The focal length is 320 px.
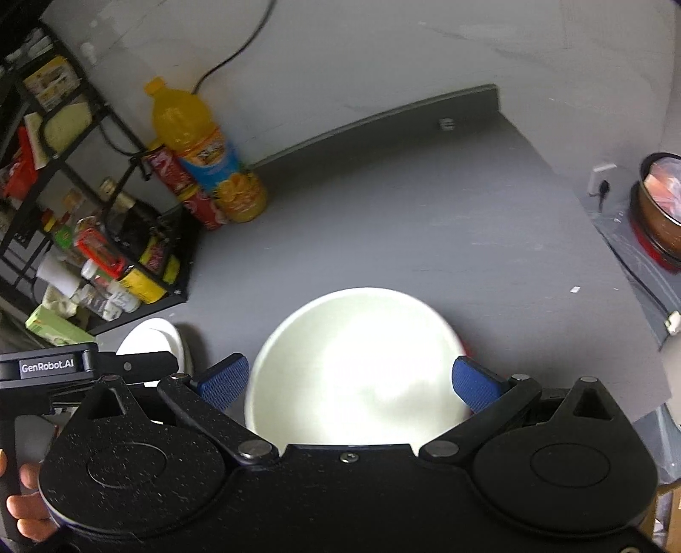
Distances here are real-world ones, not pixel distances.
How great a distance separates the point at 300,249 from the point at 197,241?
240mm

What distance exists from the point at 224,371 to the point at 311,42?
425 mm

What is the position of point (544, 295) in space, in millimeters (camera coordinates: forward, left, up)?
(264, -188, -16)

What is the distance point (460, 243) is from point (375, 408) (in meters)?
0.195

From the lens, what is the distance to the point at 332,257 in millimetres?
383

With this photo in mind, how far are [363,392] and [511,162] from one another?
13.38 inches

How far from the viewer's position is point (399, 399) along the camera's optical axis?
23.8 centimetres

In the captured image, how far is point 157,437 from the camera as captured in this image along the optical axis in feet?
0.169

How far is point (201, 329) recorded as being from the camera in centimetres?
40.3

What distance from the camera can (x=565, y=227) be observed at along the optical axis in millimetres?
288

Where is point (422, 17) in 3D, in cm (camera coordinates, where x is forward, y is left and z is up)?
(31.3, -9.9, 35.8)

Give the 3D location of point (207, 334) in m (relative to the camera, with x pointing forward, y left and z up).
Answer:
(0.395, 0.194, -0.075)

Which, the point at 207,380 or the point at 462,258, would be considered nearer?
the point at 207,380

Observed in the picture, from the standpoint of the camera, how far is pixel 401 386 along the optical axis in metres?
0.239

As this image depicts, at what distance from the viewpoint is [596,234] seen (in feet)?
0.881

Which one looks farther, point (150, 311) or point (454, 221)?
point (150, 311)

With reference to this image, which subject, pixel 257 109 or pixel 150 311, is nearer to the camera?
pixel 257 109

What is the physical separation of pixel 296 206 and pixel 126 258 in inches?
10.33

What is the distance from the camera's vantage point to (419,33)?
0.336m

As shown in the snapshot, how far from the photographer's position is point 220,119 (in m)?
0.420

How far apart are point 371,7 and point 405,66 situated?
0.106 metres

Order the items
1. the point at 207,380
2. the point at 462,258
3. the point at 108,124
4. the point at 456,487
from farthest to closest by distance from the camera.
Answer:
the point at 108,124 → the point at 462,258 → the point at 207,380 → the point at 456,487

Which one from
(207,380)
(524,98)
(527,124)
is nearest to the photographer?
(207,380)
